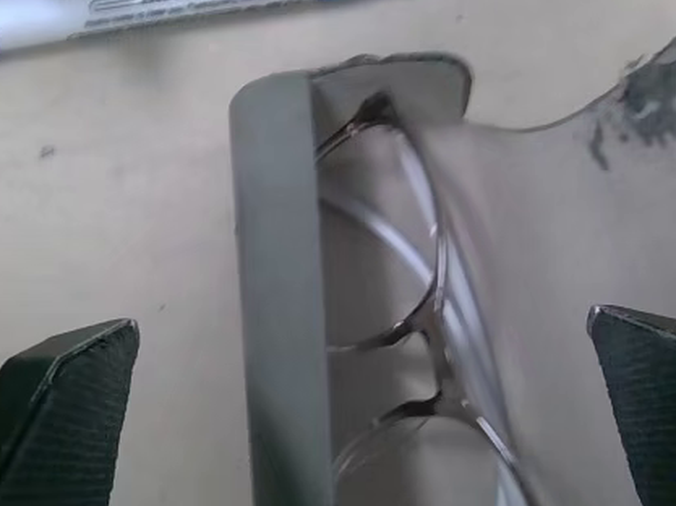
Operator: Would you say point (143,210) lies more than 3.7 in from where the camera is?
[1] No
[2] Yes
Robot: 2
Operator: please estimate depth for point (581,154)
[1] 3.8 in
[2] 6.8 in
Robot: 2
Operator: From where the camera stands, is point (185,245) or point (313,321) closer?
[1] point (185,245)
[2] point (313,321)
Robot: 2
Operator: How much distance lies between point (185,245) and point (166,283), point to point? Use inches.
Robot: 0.4 in
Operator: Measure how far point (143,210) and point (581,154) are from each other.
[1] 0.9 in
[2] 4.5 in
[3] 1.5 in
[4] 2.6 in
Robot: 2
